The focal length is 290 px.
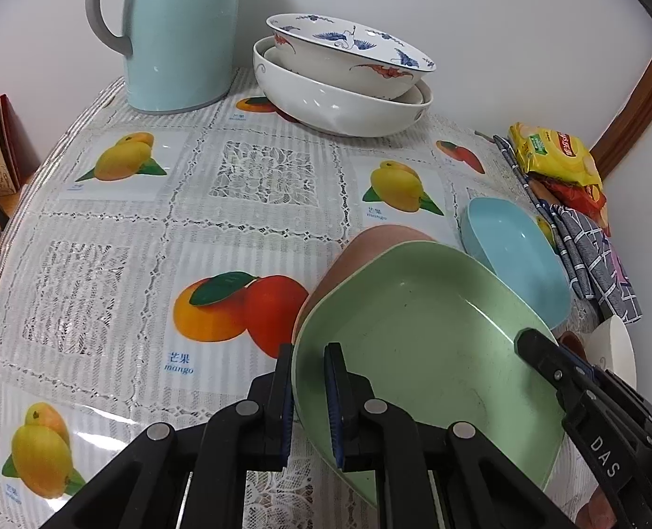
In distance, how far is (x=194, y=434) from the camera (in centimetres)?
6.5

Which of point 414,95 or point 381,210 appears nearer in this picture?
point 381,210

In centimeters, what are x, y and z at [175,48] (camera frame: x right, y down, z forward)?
(-13.4, -20.4, 18.4)

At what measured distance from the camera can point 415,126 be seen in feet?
1.130

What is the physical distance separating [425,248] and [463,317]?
0.161ft

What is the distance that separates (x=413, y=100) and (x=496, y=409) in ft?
0.952

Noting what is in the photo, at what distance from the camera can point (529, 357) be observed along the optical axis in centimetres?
13.2

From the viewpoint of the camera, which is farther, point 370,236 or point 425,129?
point 425,129

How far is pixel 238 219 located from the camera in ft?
0.621

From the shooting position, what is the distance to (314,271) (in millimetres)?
186

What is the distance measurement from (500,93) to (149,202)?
539 mm

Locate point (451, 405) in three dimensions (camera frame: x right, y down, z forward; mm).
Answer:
(70, 76, 134)

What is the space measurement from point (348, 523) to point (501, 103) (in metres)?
0.595

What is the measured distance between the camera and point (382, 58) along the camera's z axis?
290mm

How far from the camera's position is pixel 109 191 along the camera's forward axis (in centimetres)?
17.2

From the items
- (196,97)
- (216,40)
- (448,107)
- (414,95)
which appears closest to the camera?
(216,40)

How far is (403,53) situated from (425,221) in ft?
0.726

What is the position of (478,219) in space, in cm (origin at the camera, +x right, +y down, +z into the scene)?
(14.9, -4.6, 25.2)

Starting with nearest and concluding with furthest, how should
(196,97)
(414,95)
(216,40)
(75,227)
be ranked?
(75,227) → (216,40) → (196,97) → (414,95)

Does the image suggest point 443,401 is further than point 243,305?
No

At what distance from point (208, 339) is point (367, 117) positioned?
20.8 cm

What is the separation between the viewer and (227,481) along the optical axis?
4.6 cm

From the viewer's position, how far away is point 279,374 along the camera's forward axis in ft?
0.297
